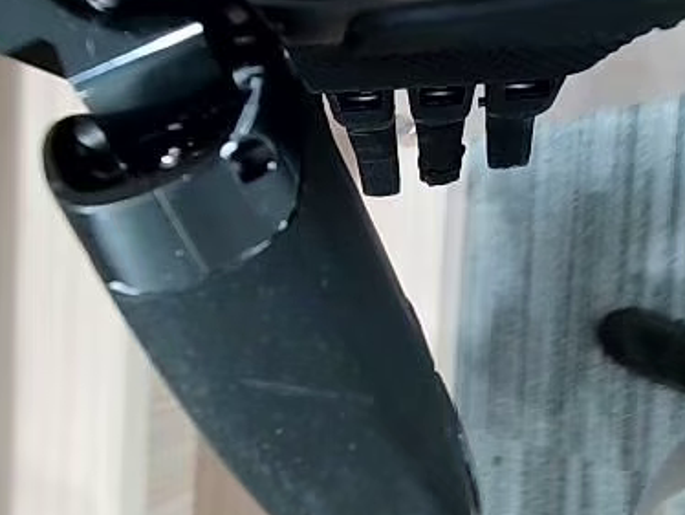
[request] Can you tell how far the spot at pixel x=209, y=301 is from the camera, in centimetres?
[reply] Approximately 6.5 centimetres.
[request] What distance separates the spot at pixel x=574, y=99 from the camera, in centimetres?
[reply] 58.7 centimetres from the camera.
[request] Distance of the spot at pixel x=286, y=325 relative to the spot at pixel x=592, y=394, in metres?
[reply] It comes to 0.609 metres.
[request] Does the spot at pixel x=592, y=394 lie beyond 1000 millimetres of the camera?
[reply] No.
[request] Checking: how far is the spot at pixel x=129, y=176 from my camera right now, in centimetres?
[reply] About 6.1 centimetres.
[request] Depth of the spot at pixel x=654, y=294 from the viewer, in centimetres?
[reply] Somewhere near 56.2 centimetres.
